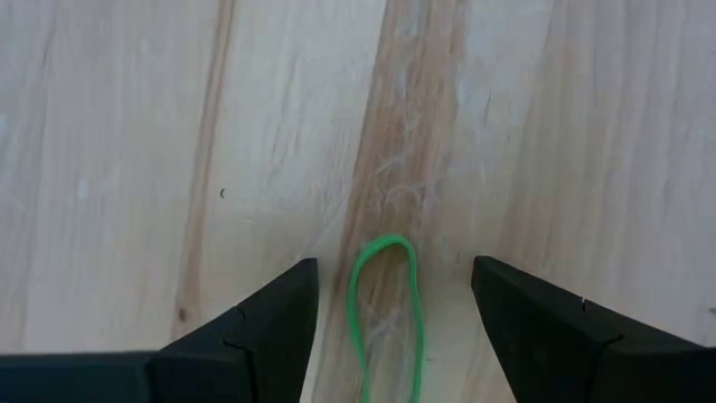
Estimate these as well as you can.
camera-to-point (623, 241) distance: 4.2 in
camera range to point (129, 114): 4.1 in
viewer distance to point (154, 328): 4.4 in
estimated depth of point (380, 213): 4.2 in
point (342, 233) z distance from camera: 4.2 in
